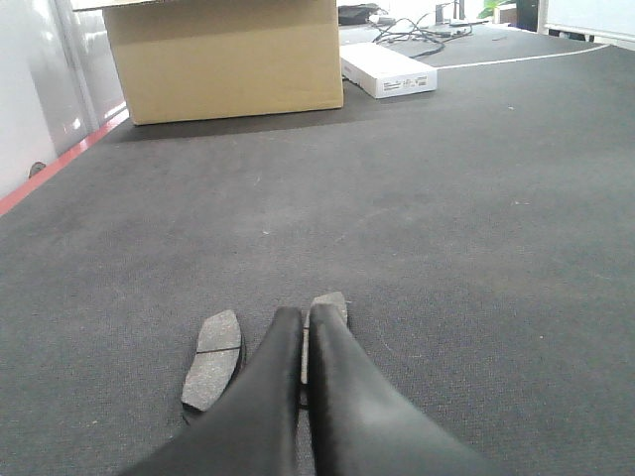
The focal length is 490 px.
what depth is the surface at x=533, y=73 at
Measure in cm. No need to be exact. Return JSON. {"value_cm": 115}
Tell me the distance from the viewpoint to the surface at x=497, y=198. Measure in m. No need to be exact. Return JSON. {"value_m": 0.56}
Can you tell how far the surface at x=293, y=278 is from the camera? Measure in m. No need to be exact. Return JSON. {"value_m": 0.46}
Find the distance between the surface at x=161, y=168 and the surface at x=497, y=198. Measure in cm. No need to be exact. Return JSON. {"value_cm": 51}
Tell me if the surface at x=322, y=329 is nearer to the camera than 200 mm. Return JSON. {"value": true}
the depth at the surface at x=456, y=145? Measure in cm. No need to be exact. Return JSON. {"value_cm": 75}
